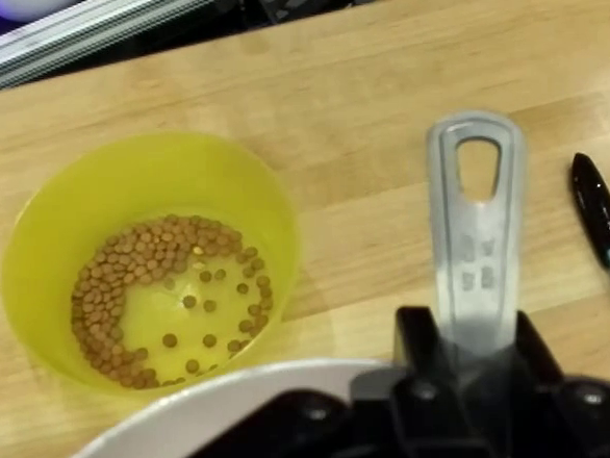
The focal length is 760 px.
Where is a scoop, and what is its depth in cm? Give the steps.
Location: (477, 265)
Opposite edges: (432, 235), (519, 235)
Apparent size = 519 - 432 = 87 px
Real size: about 1.8 cm
Depth = focal length * real size / apparent size = 760 * 1.8 / 87 = 15.7 cm
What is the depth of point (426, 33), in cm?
40.0
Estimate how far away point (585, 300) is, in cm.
32.6
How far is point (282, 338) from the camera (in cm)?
32.4
